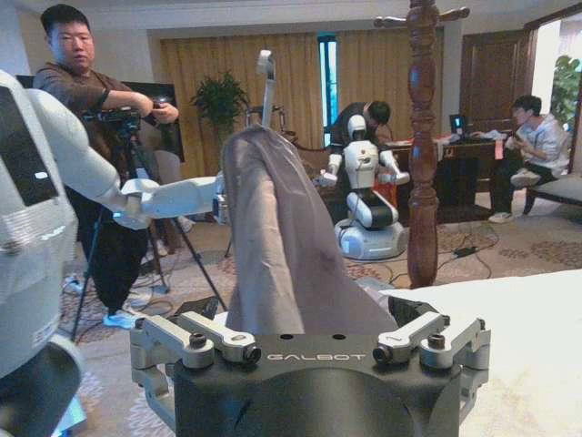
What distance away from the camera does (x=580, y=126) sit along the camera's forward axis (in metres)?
3.814

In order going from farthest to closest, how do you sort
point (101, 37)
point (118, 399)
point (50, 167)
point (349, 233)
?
point (101, 37), point (349, 233), point (118, 399), point (50, 167)

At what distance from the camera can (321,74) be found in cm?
487.3

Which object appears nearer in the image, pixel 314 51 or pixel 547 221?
pixel 547 221

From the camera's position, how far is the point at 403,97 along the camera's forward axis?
5068 millimetres

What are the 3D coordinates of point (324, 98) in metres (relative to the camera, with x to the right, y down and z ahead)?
(0.526, -1.713, 4.961)

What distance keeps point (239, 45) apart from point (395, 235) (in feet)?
10.629

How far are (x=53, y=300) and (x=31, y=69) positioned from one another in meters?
3.870

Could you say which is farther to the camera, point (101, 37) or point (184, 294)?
point (101, 37)

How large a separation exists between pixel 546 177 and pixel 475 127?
144.5 centimetres

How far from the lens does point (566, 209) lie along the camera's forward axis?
3.804m

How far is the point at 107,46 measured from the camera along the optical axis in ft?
13.068

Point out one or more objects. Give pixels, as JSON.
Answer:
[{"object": "shirt", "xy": [277, 247]}]

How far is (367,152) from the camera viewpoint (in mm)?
2864

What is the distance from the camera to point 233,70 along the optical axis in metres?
4.572

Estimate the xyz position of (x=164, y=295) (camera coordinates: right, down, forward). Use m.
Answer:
(-0.846, 0.511, 2.458)

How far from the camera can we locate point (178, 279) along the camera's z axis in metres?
2.726

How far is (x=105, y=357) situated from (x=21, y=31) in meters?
3.209
